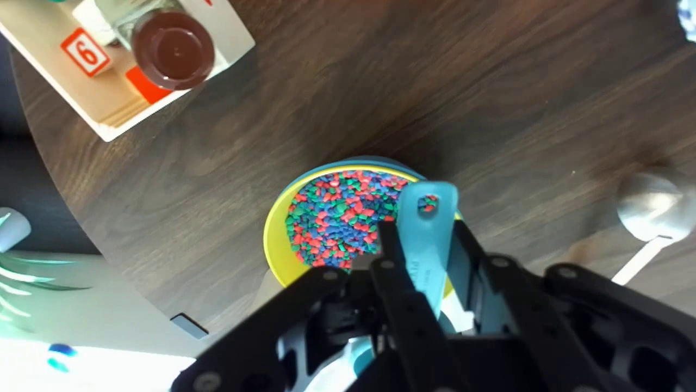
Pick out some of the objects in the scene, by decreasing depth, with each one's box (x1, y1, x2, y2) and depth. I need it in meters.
1. blue and white object: [47, 344, 77, 373], 0.919 m
2. yellow bowl: [263, 162, 452, 297], 0.368 m
3. white box: [0, 0, 254, 142], 0.329 m
4. metal measuring spoon: [612, 167, 696, 285], 0.317 m
5. red number block: [61, 28, 110, 77], 0.305 m
6. glass jar: [95, 0, 215, 90], 0.227 m

